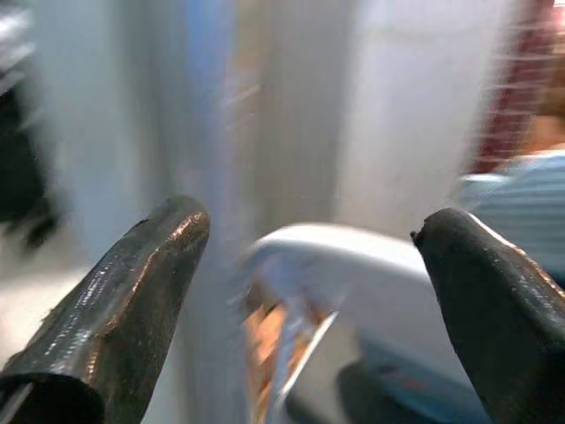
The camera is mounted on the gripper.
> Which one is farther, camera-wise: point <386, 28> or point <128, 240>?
That's point <386, 28>.
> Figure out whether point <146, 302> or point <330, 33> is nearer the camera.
The nearer one is point <146, 302>.
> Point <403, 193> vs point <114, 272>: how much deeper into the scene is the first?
Roughly 841 millimetres.
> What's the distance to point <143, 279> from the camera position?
Its depth is about 65 millimetres.
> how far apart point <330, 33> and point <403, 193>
Straight line: 420 millimetres.
